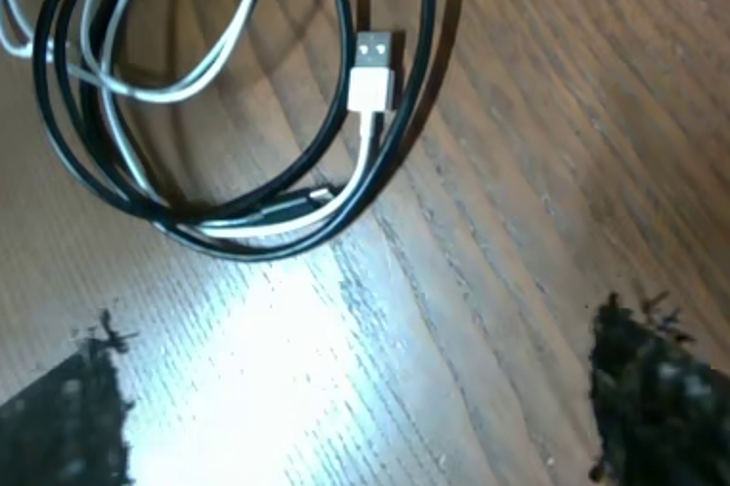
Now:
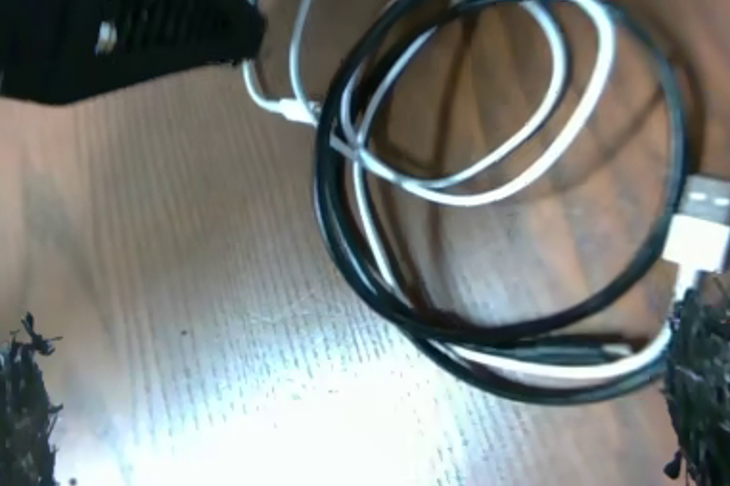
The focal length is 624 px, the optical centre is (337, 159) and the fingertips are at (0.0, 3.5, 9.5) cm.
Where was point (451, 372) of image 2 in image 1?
[206, 252]
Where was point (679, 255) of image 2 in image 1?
[358, 103]
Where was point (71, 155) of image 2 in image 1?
out of view
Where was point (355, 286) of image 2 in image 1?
[108, 198]
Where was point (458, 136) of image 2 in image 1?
[184, 43]
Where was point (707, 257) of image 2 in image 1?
[378, 99]
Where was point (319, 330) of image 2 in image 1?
[99, 248]
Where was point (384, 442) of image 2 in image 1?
[166, 331]
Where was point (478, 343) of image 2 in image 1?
[216, 219]
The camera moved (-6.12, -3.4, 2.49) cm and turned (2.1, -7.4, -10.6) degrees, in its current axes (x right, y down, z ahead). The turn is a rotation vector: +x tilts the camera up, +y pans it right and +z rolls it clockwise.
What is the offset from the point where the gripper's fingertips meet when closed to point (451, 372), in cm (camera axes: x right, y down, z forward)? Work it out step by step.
Same point in image 1: (206, 252)
Lens distortion: small
Corrected for the turn = (206, 252) rotated by (-2.1, 7.4, 10.6) degrees = (271, 255)
Disparity in x = 271 - 451 = -180 px
Pixels from centre = 271 - 337 = -66 px
Depth = (focal length · move right - pixels from centre · move ahead) / disparity = (624 · (-6.12) - (-66) · 2.49) / (-180) = (-3818.88 - (-164.34)) / (-180) = -3654.54 / (-180) = 20.3 cm
Right of the camera = (x - centre x) · depth / focal length = (451 - 337) · 20.3 / 624 = 3.7 cm
Down from the camera = (y - centre y) · depth / focal length = (372 - 159) · 20.3 / 624 = 6.9 cm
Offset = (right, down, depth) - fingertips = (3.7, 6.9, 20.3) - (0.0, 3.5, 9.5) = (3.7, 3.4, 10.8) cm
Between the fingers? no
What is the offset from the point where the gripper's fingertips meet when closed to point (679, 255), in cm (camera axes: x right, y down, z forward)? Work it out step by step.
Same point in image 1: (358, 103)
Lens distortion: small
Corrected for the turn = (358, 103) rotated by (-2.1, 7.4, 10.6) degrees = (447, 138)
Disparity in x = 447 - 679 = -232 px
Pixels from centre = 447 - 337 = 110 px
Depth = (focal length · move right - pixels from centre · move ahead) / disparity = (624 · (-6.12) - 110 · 2.49) / (-232) = (-3818.88 - 273.9) / (-232) = -4092.78 / (-232) = 17.6 cm
Right of the camera = (x - centre x) · depth / focal length = (679 - 337) · 17.6 / 624 = 9.6 cm
Down from the camera = (y - centre y) · depth / focal length = (255 - 159) · 17.6 / 624 = 2.7 cm
Offset = (right, down, depth) - fingertips = (9.6, 2.7, 17.6) - (0.0, 3.5, 9.5) = (9.6, -0.8, 8.1) cm
Between the fingers? no
